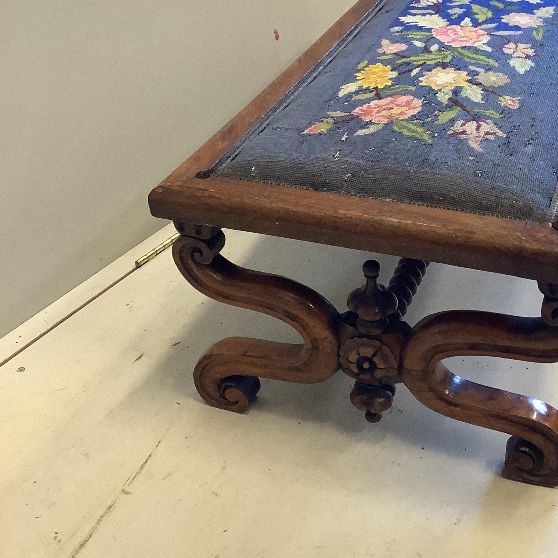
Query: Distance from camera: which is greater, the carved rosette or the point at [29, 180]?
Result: point at [29, 180]
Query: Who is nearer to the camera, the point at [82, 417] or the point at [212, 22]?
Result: point at [82, 417]
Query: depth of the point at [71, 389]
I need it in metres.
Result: 1.29
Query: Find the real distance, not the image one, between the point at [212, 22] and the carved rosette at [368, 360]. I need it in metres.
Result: 0.68
